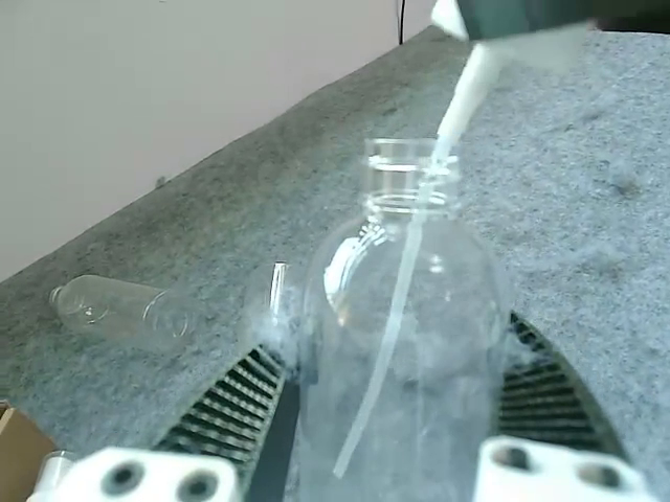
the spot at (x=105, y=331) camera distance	0.35 meters
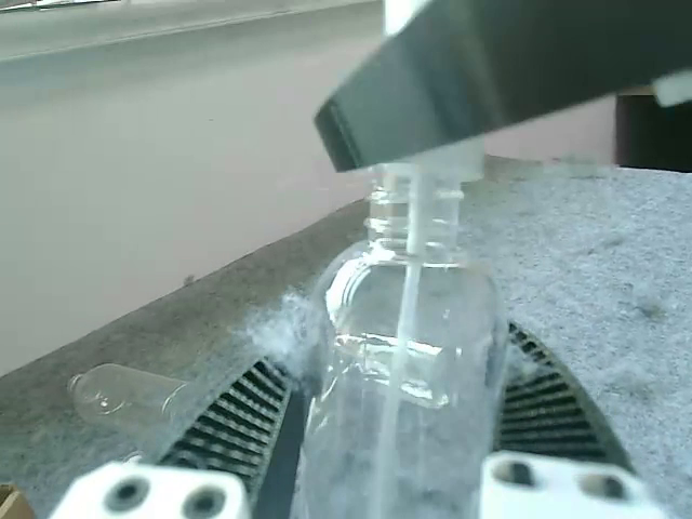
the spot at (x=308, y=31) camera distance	0.53 meters
